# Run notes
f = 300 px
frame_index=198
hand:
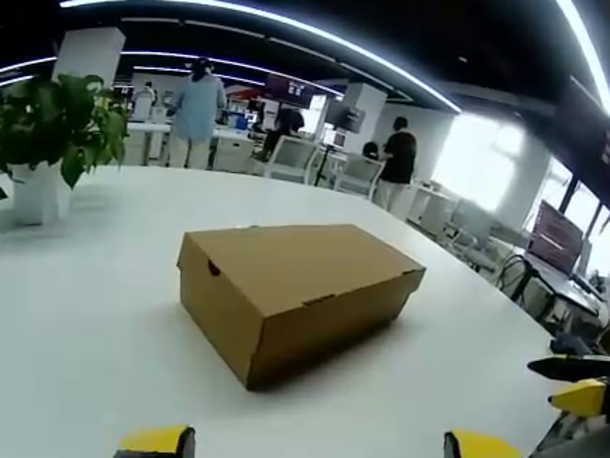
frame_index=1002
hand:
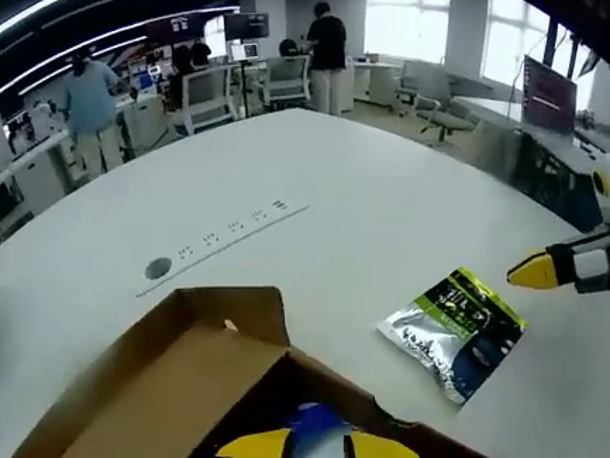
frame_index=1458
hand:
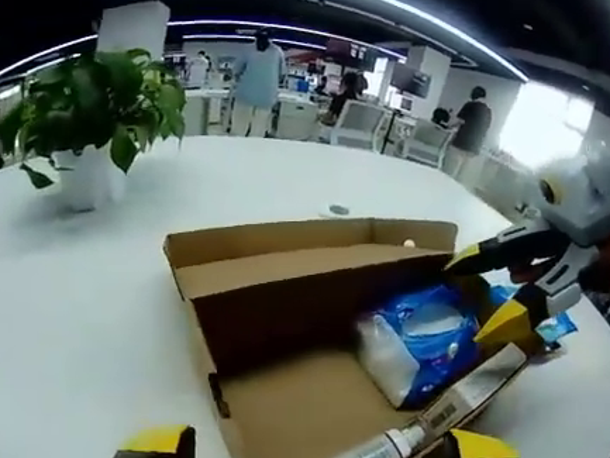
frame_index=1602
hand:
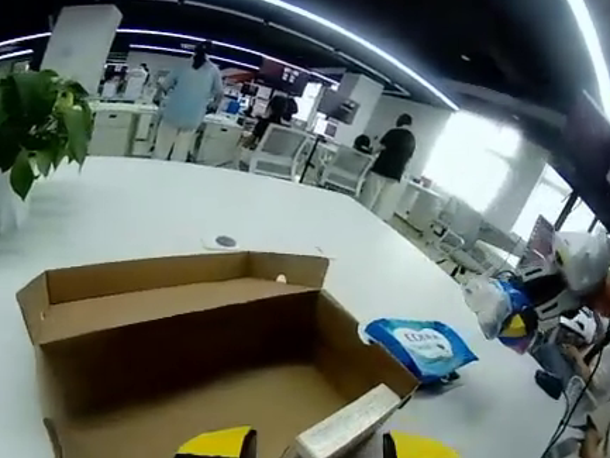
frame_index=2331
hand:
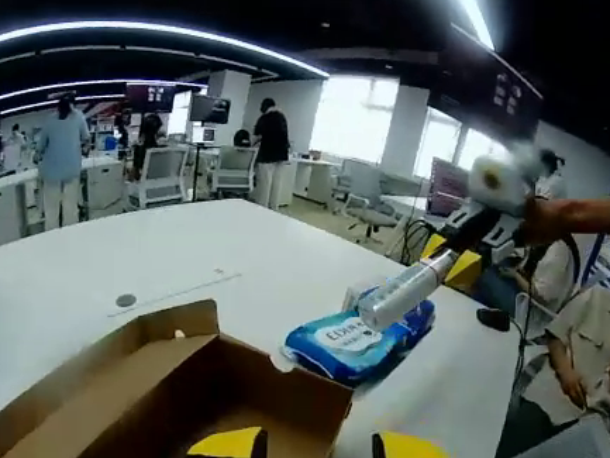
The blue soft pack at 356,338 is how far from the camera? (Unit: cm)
39.1 cm

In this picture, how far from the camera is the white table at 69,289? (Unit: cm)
44.2 cm

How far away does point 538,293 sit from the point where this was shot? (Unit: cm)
115.3 cm

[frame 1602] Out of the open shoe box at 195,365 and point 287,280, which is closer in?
The open shoe box at 195,365

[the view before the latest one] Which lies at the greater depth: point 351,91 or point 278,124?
Point 351,91

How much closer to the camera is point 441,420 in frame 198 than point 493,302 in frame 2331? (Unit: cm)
112.4 cm

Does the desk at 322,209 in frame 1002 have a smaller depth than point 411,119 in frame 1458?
Yep

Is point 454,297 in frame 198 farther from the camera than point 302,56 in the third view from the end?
Nope

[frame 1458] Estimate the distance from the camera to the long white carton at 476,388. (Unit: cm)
17.9 cm

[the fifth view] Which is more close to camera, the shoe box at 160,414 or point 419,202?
The shoe box at 160,414

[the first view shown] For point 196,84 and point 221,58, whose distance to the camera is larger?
Point 221,58

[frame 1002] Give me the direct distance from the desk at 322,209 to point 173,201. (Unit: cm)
28.1 cm

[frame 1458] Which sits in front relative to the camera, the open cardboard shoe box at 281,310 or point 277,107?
The open cardboard shoe box at 281,310

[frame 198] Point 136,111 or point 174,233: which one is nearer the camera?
Point 174,233

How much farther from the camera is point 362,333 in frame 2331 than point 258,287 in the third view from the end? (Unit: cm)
19.6 cm

